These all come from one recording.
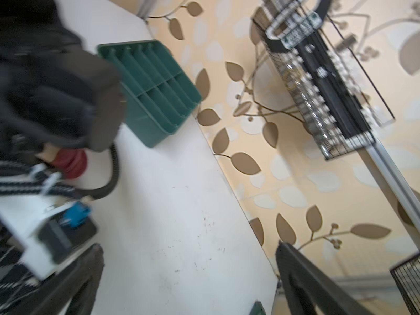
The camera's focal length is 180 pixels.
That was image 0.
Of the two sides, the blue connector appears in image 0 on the left.
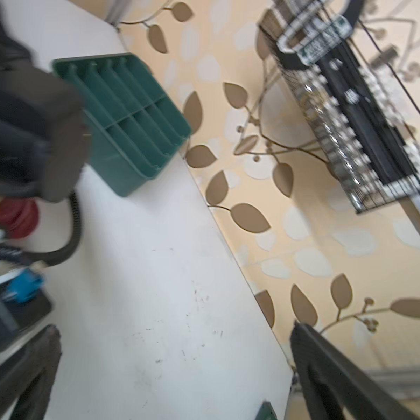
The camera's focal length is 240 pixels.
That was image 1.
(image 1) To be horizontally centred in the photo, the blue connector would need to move right.
